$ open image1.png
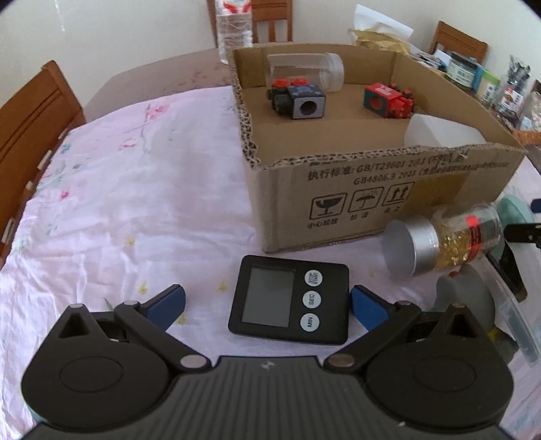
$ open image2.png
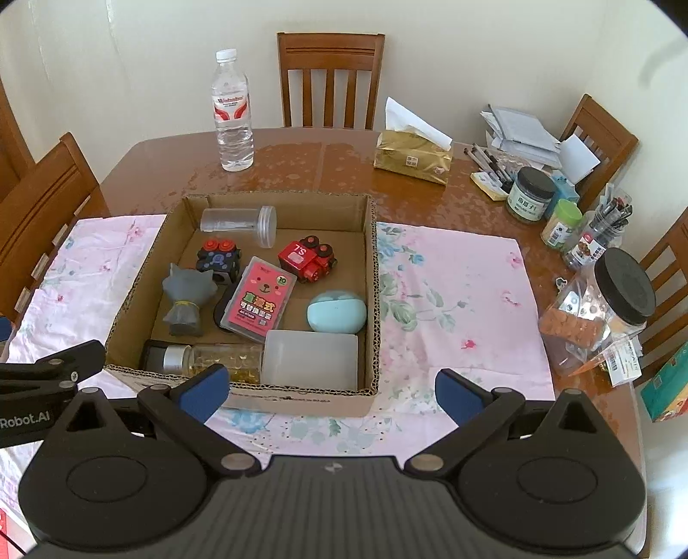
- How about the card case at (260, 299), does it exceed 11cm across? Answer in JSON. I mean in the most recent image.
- {"estimate": false}
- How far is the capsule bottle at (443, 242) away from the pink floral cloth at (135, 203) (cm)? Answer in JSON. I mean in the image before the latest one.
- {"estimate_cm": 22.7}
